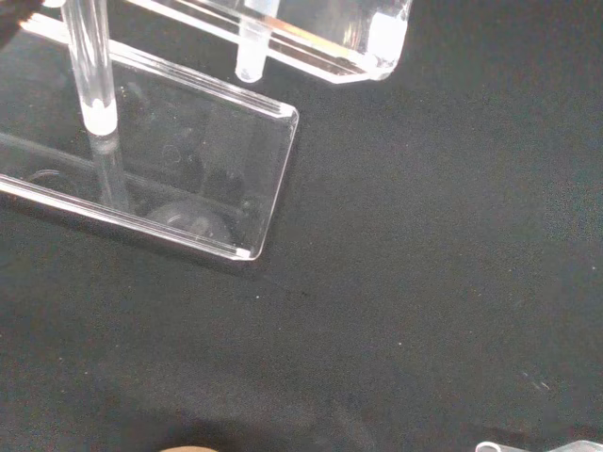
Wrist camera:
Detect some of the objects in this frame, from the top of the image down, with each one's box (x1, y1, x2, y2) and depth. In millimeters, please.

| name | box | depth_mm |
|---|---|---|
| clear plastic object | [126, 0, 412, 84] | 152 |
| clear plastic test tube | [61, 0, 118, 136] | 220 |
| clear plastic test tube | [236, 0, 280, 83] | 152 |
| clear plastic object | [0, 15, 298, 260] | 318 |

